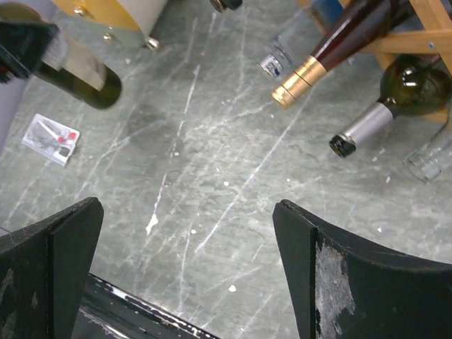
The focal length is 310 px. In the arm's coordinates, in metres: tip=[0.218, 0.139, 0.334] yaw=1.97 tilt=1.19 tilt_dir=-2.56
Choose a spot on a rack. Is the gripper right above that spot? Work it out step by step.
Rack: pixel (448, 39)
Spot straight below the gripper: (290, 240)
Offset right in the picture ~ 0.169 m
Offset up in the picture ~ 0.154 m
Picture right, in the arm's axes = (cos(yaw), sin(yaw)) = (cos(1.97), sin(1.97)) = (-0.389, 0.921)
Picture up, in the arm's axes = (-sin(yaw), cos(yaw)) = (-0.921, -0.389)
Move = offset right * picture right + offset up * picture up = 0.169 * (-0.389, 0.921) + 0.154 * (-0.921, -0.389) = (-0.208, 0.096) m
Goal = tip + move = (0.218, 0.139) + (-0.208, 0.096) = (0.010, 0.235) m
Distance to move = sqrt((-0.208)**2 + 0.096**2) = 0.229 m
Lined up (within 0.02 m)? 0.229 >= 0.02, so no
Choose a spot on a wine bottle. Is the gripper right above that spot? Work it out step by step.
Wine bottle: pixel (82, 75)
Spot straight below the gripper: (290, 240)
Offset right in the picture ~ -0.263 m
Offset up in the picture ~ 0.239 m
Picture right, in the arm's axes = (cos(yaw), sin(yaw)) = (cos(1.97), sin(1.97)) = (-0.389, 0.921)
Picture up, in the arm's axes = (-sin(yaw), cos(yaw)) = (-0.921, -0.389)
Move = offset right * picture right + offset up * picture up = -0.263 * (-0.389, 0.921) + 0.239 * (-0.921, -0.389) = (-0.118, -0.335) m
Goal = tip + move = (0.218, 0.139) + (-0.118, -0.335) = (0.100, -0.196) m
Distance to move = sqrt((-0.118)**2 + (-0.335)**2) = 0.355 m
Lined up (within 0.02 m)? 0.355 >= 0.02, so no
